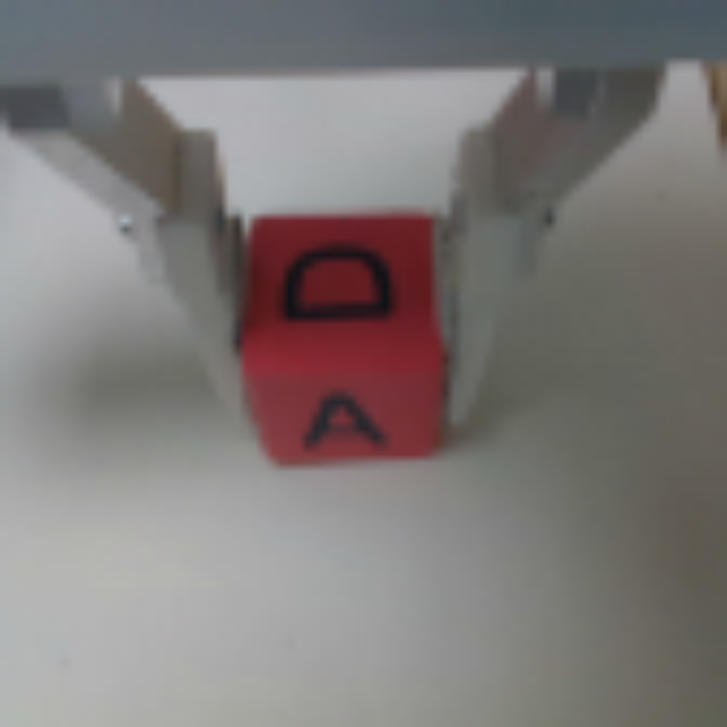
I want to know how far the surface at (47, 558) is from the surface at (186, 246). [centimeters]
About 7.1 centimeters apart.

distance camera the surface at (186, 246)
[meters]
0.148 meters or so.

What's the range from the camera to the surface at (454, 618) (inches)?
Maybe 6.4 inches.

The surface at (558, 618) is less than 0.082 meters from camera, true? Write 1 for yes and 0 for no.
0

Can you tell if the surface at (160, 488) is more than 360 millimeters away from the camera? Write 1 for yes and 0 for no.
0

